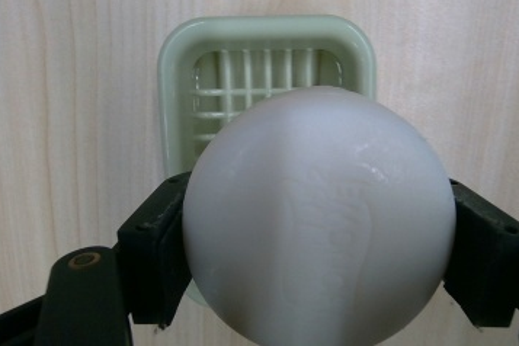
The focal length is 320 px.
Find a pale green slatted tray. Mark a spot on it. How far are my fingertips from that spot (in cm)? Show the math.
Where the fingertips would meet: pixel (307, 192), depth: about 11.4 cm
Pale green slatted tray: pixel (183, 63), depth: about 11.8 cm
Forward = object depth - fingertip depth = 11.8 - 11.4 = 0.4 cm
Right of the fingertips: about -4.6 cm
Down from the fingertips: about -4.8 cm
Distance = sqrt(forward^2 + right^2 + down^2) = sqrt(0.4^2 + (-4.6)^2 + (-4.8)^2) = 6.7 cm
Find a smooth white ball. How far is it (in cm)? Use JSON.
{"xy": [320, 218], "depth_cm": 6.5}
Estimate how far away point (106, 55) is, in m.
0.147
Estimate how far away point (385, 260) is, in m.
0.068
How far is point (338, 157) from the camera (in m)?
0.064
